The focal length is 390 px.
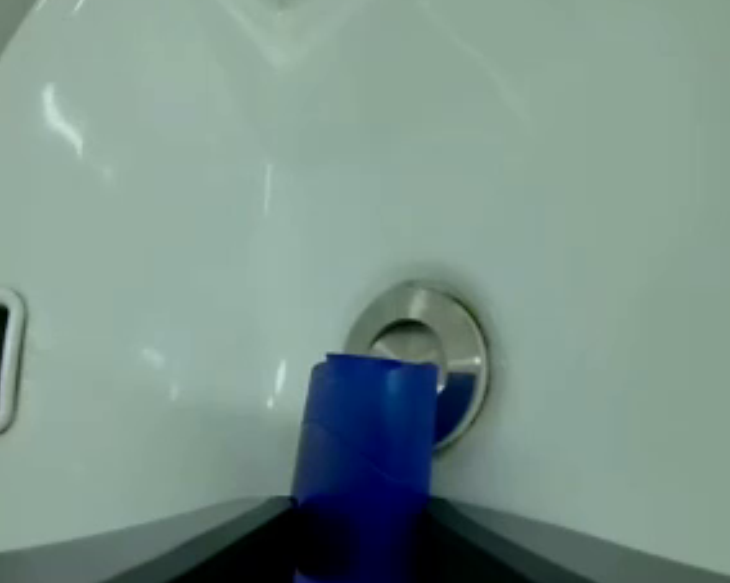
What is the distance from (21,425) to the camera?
0.369 ft

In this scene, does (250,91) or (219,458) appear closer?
(219,458)

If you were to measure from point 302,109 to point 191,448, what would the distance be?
17.8 centimetres

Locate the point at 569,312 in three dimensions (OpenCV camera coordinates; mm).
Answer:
(62, 6, 110)

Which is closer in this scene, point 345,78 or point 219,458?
point 219,458

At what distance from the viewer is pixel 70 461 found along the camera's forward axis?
11.9 cm

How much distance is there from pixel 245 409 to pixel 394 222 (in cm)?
10.1

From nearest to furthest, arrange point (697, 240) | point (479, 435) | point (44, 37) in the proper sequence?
point (697, 240), point (479, 435), point (44, 37)

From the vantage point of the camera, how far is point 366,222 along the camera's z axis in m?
0.164

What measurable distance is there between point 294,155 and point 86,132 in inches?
4.01

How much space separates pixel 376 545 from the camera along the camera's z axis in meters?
0.090

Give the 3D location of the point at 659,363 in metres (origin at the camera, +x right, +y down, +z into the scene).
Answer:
(0.081, 0.019, 0.091)

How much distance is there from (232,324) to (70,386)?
0.071 metres

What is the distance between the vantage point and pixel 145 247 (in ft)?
0.517

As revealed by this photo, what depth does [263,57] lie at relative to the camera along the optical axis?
220 millimetres

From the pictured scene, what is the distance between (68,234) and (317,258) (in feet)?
0.357

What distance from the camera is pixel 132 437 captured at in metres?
0.134

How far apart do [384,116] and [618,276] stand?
4.74 inches

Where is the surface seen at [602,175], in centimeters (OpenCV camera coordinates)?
(7.5, -3.7, 11.1)

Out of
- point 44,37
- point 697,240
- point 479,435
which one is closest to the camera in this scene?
point 697,240

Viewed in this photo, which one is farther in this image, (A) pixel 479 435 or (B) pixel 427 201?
(B) pixel 427 201

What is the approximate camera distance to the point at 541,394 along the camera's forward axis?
0.359 ft

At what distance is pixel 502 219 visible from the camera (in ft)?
0.423
